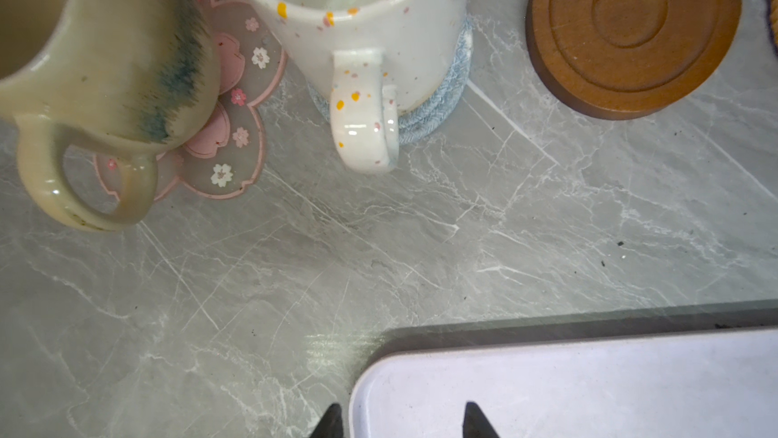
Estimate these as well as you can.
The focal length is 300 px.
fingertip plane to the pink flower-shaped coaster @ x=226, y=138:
0.146 metres
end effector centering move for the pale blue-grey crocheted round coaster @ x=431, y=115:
right 0.019 metres / up 0.073 metres
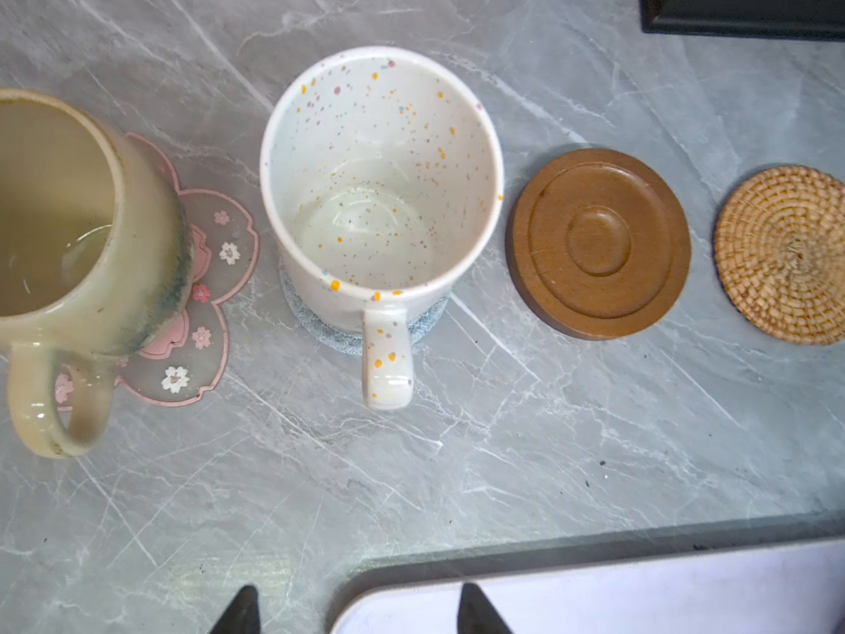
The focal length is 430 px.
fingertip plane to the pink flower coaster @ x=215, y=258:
0.189 metres
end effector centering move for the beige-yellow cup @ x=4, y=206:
left 0.158 metres / up 0.062 metres
